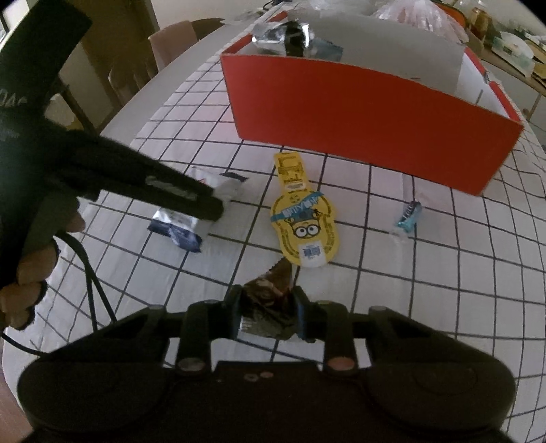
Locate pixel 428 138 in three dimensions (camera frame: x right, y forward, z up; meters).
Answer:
(0.137, 0.178, 0.080)

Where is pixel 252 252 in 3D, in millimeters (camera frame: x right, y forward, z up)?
(-14, 206, -16)

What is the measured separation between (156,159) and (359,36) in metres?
0.331

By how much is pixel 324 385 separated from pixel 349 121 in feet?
0.681

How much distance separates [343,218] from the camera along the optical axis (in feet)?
0.696

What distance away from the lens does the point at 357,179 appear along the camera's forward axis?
23.1 cm

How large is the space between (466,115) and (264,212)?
19.4 centimetres

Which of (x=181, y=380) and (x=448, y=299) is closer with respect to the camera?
(x=181, y=380)

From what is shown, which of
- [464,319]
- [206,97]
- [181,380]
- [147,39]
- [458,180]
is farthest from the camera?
[147,39]

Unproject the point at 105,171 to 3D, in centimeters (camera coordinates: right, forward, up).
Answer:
(-6.6, 8.6, 2.5)

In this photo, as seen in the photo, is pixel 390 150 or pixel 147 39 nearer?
pixel 390 150

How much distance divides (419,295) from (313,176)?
14.5cm

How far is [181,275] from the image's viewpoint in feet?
0.661

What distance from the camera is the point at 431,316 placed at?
0.530 feet

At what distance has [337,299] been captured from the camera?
179 millimetres

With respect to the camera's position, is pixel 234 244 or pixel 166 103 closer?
pixel 234 244

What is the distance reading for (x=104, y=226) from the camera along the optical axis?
0.237 meters

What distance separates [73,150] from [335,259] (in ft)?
0.606

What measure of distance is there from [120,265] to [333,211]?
200 mm

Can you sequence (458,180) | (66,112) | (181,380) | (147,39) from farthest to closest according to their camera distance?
(66,112)
(147,39)
(458,180)
(181,380)

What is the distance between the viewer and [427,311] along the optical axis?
0.164 meters

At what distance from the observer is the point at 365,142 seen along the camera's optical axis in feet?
0.704

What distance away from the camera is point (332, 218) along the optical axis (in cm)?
20.1
